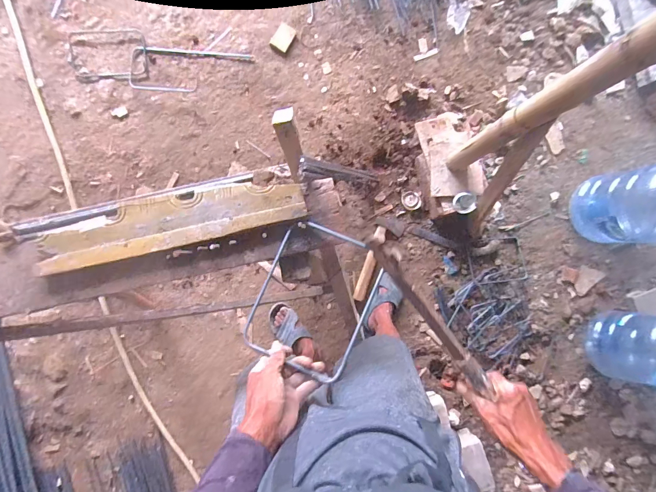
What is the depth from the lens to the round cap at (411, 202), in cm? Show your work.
Edges: (400, 201), (422, 201)
True size across the view: about 8.5 cm
Apparent size = 422 - 400 = 22 px
Focal length: about 340 px
Distance from the camera = focal length * true size / apparent size = 340 * 8.5 / 22 = 131.4 cm
